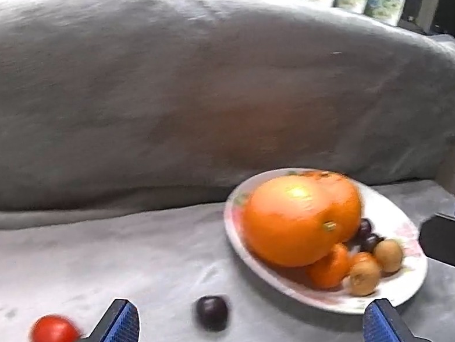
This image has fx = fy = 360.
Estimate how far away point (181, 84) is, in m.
0.253
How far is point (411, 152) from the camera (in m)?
0.425
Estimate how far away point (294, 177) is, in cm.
24.9
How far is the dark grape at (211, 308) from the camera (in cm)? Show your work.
True size ≈ 2.5 cm
Edge pixels: (211, 295), (211, 332)
Size in the image = 332 - 295 = 37 px
Depth = focal length · true size / size in the image = 360 · 2.5 / 37 = 24.3 cm
